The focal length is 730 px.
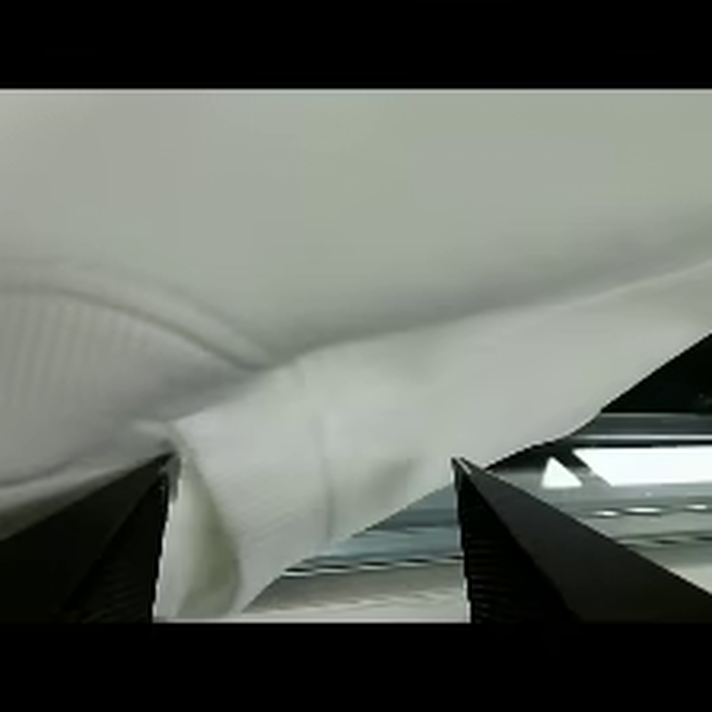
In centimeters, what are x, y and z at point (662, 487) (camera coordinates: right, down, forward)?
(14.0, 3.7, 28.9)

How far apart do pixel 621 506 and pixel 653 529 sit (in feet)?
0.076

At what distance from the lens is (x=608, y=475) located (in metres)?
0.278

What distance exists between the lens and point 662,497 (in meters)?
0.291

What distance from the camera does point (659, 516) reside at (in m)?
0.296

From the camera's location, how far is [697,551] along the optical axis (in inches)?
12.25

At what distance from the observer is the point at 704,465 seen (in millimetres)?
289

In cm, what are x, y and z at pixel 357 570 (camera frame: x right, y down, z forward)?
(1.7, 6.2, 25.7)

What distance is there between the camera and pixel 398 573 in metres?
0.264

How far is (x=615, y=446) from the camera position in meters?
0.273

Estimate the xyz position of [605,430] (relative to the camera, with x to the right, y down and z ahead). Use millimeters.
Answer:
(109, 13, 268)

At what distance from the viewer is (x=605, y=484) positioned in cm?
28.0

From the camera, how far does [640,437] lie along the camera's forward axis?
0.274m

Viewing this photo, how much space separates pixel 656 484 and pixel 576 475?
3.9cm

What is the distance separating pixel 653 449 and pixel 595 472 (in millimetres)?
24
